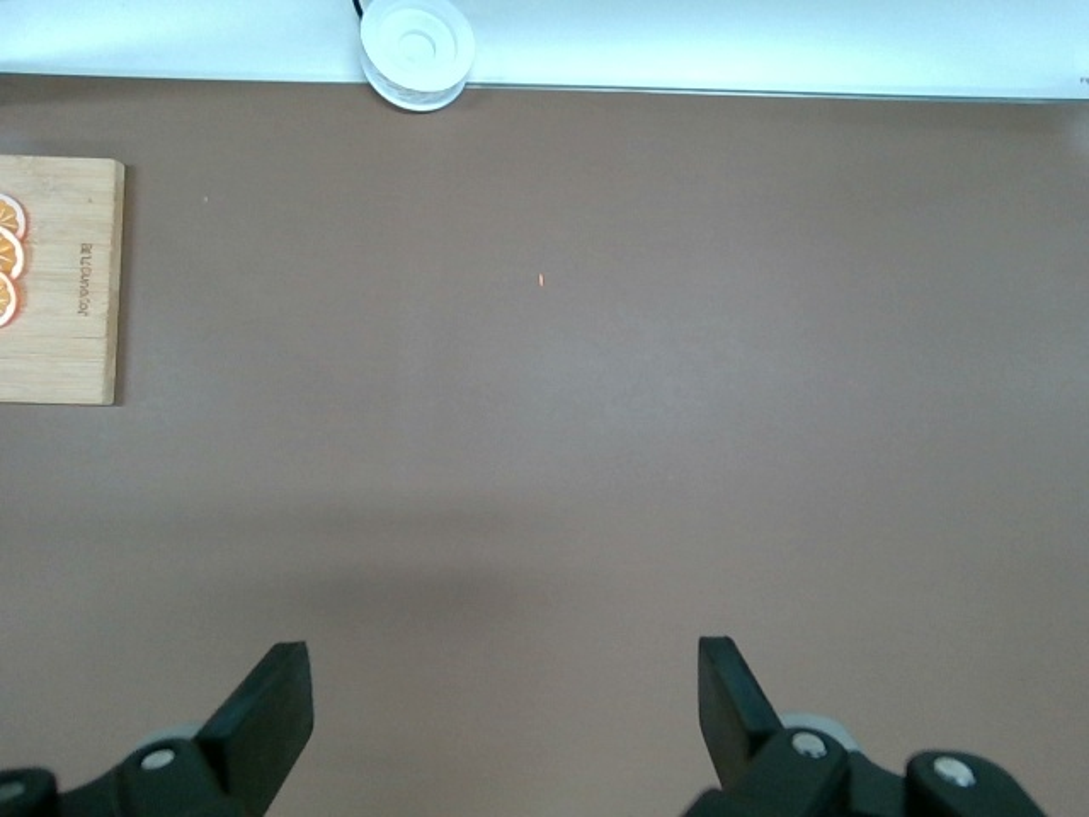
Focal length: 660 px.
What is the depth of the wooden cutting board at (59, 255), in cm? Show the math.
Actual size ≈ 23.0 cm
Opposite edges: (55, 403), (62, 159)
Size in pixels = √((62 - 55)² + (403 - 159)²) = 244 px
Distance = focal length × actual size / size in pixels = 660 × 23.0 / 244 = 62.2 cm
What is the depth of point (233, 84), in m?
0.641
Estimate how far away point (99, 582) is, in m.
0.634
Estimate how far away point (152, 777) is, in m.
0.099
